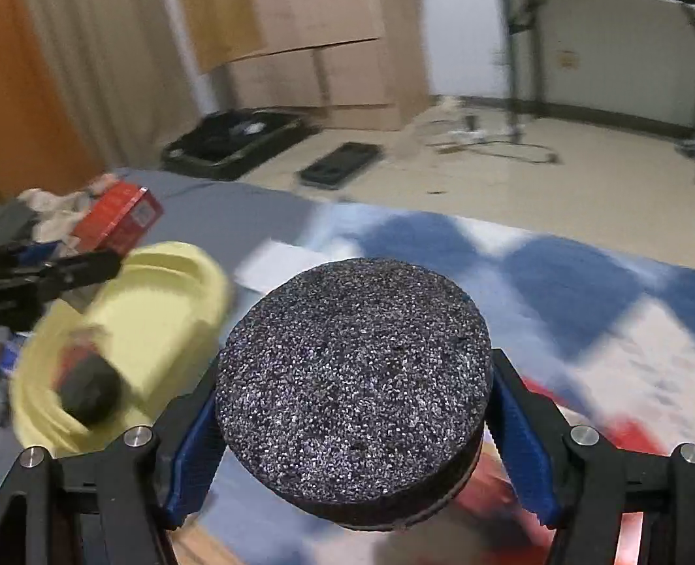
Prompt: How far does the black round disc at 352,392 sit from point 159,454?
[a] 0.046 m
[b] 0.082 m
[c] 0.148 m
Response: a

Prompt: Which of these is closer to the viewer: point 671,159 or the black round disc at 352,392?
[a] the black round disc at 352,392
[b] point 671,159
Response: a

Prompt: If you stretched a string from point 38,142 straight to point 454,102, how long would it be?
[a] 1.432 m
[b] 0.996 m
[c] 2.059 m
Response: c

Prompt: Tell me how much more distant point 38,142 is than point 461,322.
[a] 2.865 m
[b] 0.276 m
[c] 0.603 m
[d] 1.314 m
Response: d

